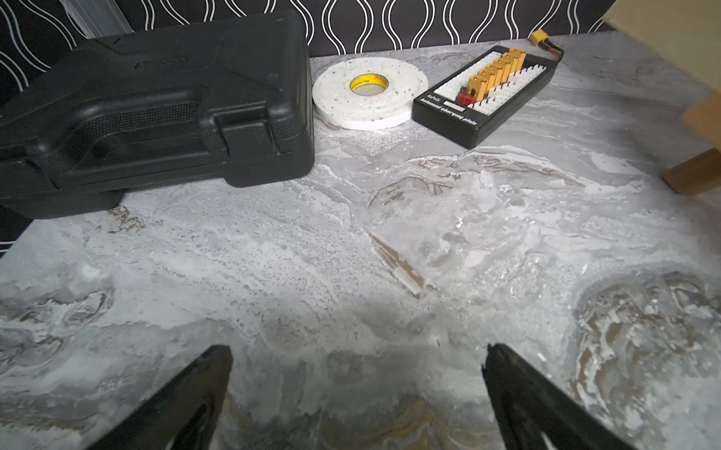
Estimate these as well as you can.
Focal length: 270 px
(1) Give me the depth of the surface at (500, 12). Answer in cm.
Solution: approximately 34.0 centimeters
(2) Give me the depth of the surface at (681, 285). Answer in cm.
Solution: approximately 15.3 centimeters
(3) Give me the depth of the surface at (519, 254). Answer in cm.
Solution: approximately 17.1 centimeters
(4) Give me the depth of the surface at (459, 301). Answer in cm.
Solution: approximately 15.8 centimeters
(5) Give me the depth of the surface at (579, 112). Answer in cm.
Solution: approximately 24.4 centimeters
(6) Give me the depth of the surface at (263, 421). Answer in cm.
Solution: approximately 13.3 centimeters
